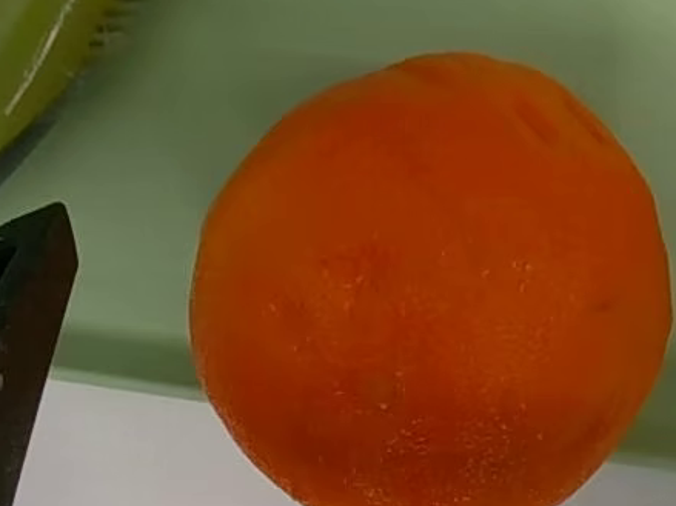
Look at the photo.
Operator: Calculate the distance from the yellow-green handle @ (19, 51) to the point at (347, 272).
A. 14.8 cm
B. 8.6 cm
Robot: B. 8.6 cm
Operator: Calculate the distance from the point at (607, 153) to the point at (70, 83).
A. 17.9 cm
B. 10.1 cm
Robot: B. 10.1 cm
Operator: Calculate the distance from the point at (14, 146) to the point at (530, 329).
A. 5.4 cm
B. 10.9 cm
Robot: B. 10.9 cm
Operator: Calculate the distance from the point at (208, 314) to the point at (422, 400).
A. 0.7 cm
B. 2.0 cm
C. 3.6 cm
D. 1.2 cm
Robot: C. 3.6 cm
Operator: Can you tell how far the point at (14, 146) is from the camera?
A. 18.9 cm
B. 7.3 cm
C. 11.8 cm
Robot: A. 18.9 cm
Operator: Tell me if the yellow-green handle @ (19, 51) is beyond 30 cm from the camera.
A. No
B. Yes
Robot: A. No
